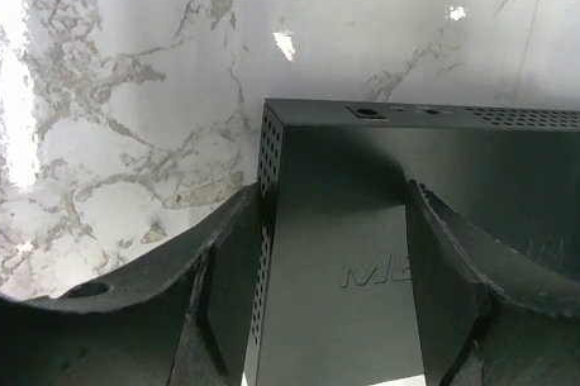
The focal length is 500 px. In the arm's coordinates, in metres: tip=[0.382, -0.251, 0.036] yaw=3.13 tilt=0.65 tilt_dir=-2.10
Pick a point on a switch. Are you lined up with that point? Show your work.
Switch: at (471, 171)
Spot straight below the gripper: (333, 196)
Error right in the image ~ 0.046 m
Error up in the image ~ 0.003 m
Image right, in the arm's axes = (cos(yaw), sin(yaw)) = (cos(3.13), sin(3.13)) = (-1.000, 0.012)
Image up, in the arm's axes = (-sin(yaw), cos(yaw)) = (-0.012, -1.000)
Move = error right * image right + error up * image up = 0.046 * (-1.000, 0.012) + 0.003 * (-0.012, -1.000) = (-0.046, -0.002) m
New position = tip + move = (0.382, -0.251) + (-0.046, -0.002) = (0.336, -0.253) m
Distance to move = sqrt((-0.046)**2 + (-0.002)**2) = 0.046 m
Lined up (within 0.02 m)? 0.046 >= 0.02, so no
